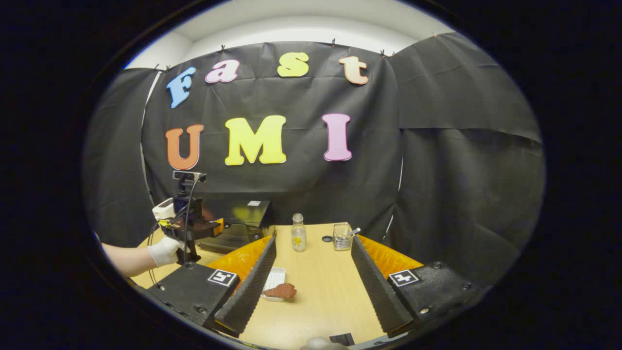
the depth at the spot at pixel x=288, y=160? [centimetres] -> 84.0 centimetres
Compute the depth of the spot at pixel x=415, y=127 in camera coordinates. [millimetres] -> 713 millimetres
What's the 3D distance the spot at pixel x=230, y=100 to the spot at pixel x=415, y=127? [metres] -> 1.083 metres
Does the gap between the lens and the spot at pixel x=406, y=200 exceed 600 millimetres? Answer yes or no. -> yes
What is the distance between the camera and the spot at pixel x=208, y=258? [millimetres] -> 469 millimetres
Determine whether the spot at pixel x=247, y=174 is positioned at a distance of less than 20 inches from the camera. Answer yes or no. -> no
